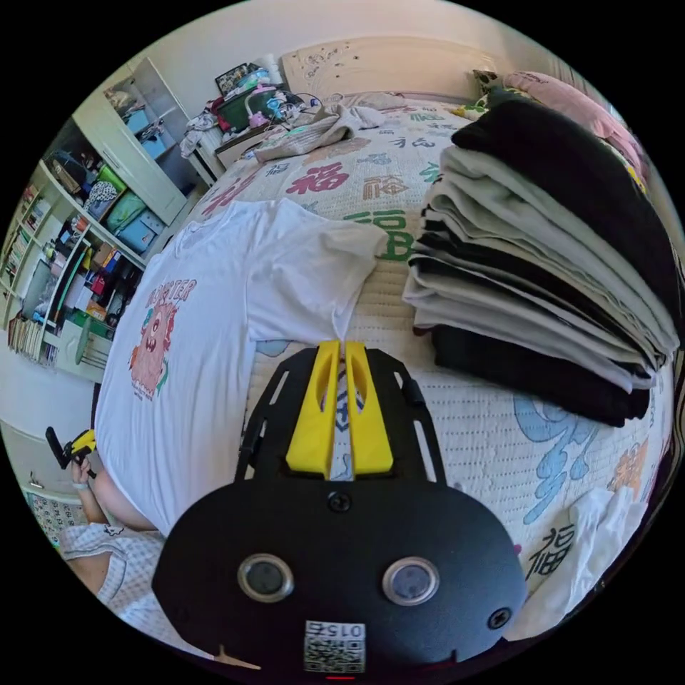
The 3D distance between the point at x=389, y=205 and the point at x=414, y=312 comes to 17.1cm.
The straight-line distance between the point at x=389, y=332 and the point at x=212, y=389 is 21.2cm.
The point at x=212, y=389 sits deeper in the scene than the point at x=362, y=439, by 14.3cm.
